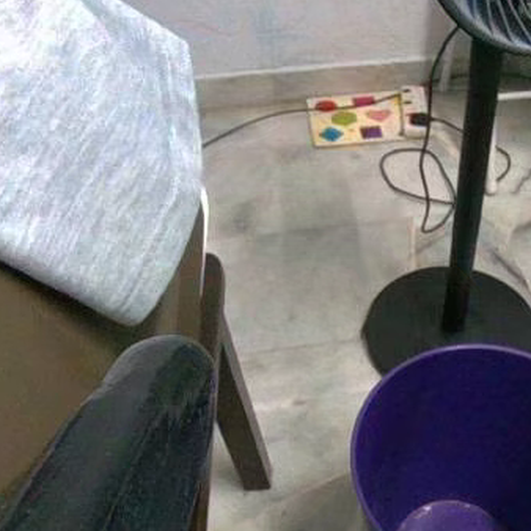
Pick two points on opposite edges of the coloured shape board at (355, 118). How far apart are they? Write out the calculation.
True size ≈ 20.6 cm
Edges: (310, 123), (400, 114)
Size in pixels = √((400 - 310)² + (123 - 114)²) = 90 px
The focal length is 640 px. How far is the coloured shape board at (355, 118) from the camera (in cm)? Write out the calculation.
Distance from the camera = focal length · true size / size in pixels = 640 · 20.6 / 90 = 146.5 cm
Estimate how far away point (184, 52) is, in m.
0.364
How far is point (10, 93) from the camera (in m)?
0.243
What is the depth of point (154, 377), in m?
0.082
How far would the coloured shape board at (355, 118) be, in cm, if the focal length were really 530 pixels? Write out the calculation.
Distance from the camera = focal length · true size / size in pixels = 530 · 20.6 / 90 = 121.3 cm
